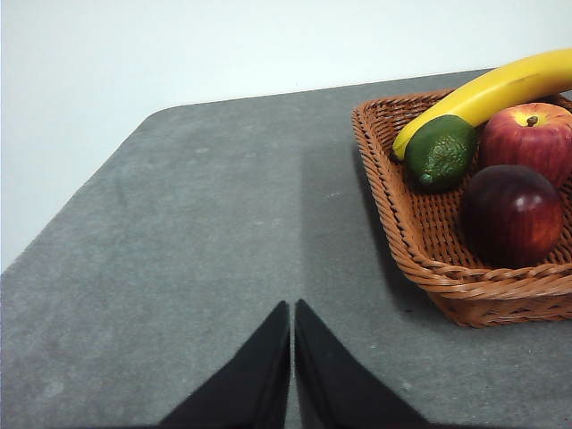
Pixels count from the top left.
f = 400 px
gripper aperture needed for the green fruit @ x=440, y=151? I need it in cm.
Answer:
Approximately 5.4 cm.
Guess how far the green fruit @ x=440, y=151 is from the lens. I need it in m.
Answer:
It's about 0.335 m away.
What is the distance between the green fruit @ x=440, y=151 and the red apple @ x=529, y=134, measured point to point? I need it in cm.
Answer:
Roughly 6.4 cm in a straight line.
